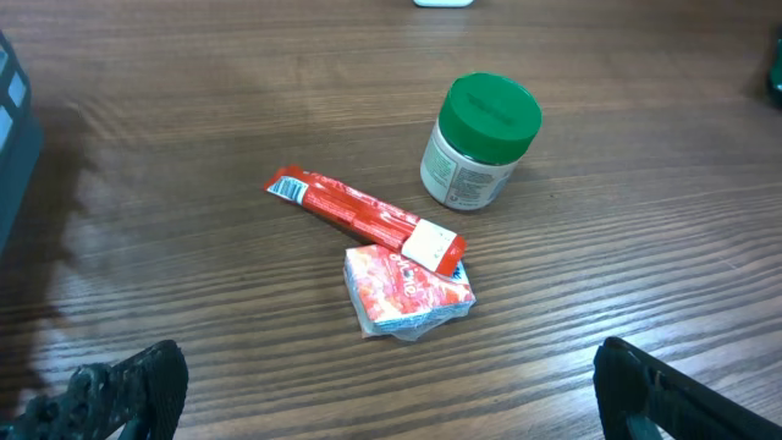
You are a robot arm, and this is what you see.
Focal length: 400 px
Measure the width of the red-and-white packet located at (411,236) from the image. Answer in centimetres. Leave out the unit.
2.6
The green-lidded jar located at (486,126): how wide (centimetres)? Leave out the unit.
6.1
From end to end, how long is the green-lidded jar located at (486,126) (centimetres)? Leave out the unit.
10.1
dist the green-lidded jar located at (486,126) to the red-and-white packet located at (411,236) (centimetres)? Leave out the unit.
8.5
